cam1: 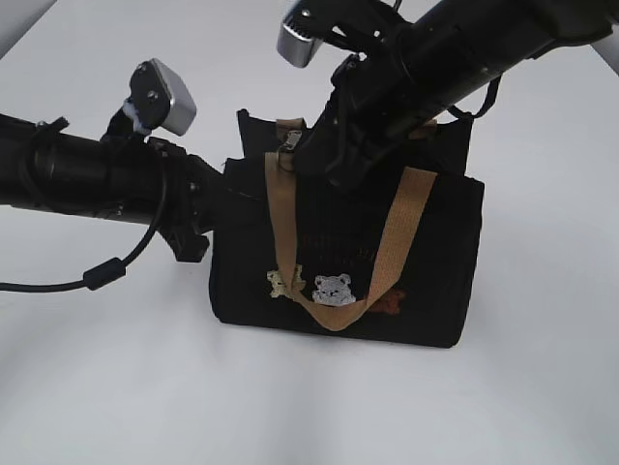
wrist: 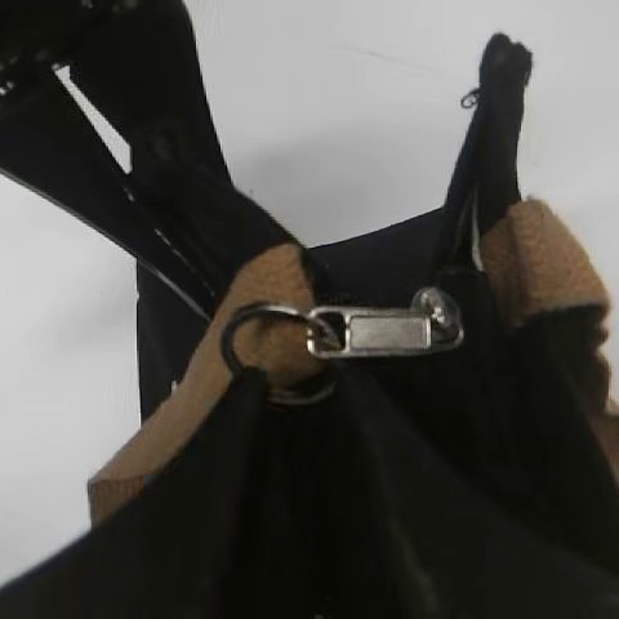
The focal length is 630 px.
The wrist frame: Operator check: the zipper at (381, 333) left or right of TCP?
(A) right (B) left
(A)
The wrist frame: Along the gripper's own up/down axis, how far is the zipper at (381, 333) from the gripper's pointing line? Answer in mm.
19 mm up.
